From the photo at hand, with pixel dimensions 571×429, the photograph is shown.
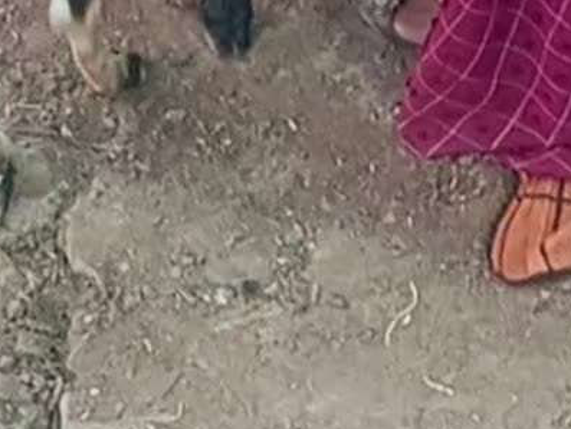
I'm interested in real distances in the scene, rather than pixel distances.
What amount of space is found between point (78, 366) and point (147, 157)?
0.33 meters

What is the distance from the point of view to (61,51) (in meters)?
3.14

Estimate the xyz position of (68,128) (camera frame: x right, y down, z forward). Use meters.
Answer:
(-0.28, -0.11, 3.08)

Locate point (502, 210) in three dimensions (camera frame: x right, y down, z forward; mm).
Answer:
(276, -5, 3056)

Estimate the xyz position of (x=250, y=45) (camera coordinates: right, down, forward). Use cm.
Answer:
(-5, -22, 317)

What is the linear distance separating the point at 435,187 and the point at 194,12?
16.0 inches

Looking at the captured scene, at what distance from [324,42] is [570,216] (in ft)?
1.40

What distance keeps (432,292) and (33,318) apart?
49 centimetres

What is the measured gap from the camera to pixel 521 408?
2875 millimetres

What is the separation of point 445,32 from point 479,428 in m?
0.47

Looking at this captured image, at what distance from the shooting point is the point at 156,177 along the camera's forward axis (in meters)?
3.04

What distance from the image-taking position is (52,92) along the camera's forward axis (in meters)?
3.11

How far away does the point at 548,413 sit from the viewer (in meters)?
2.88

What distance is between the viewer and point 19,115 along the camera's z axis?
3.09 m

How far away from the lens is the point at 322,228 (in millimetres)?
3018

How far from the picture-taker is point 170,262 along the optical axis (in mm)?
2957

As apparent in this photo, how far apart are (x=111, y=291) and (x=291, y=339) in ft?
0.74

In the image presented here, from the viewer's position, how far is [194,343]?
2.89m
